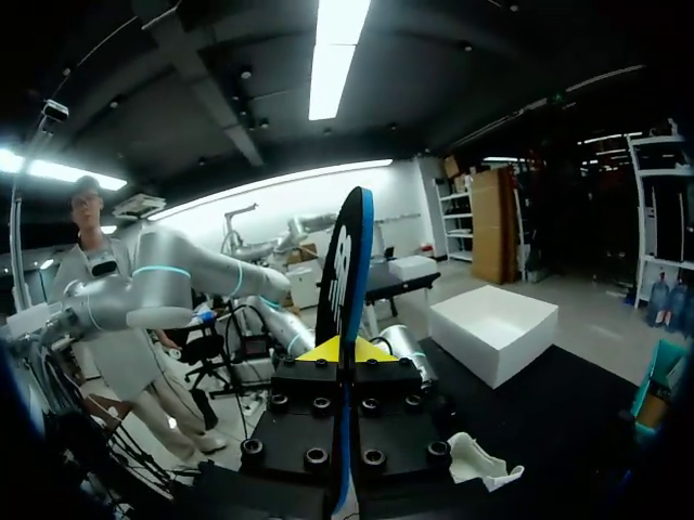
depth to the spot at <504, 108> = 2.743 m
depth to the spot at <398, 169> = 4.934 m
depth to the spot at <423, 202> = 4.973 m
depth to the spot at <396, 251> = 5.010 m
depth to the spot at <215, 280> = 0.443 m
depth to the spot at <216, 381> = 1.811 m
